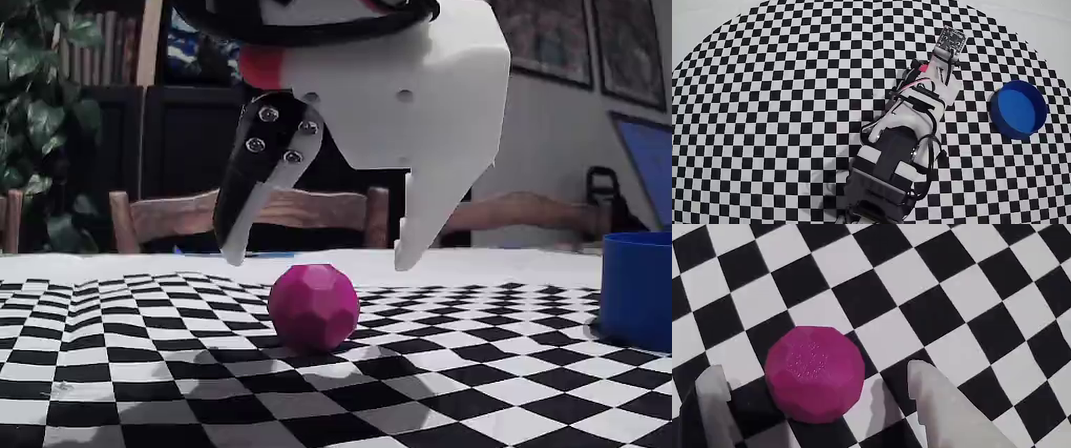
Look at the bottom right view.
In this image, the depth of the pink ball at 815,372 is roughly 4.4 in.
Edge to edge, the pink ball at 815,372 spans 1.3 in.
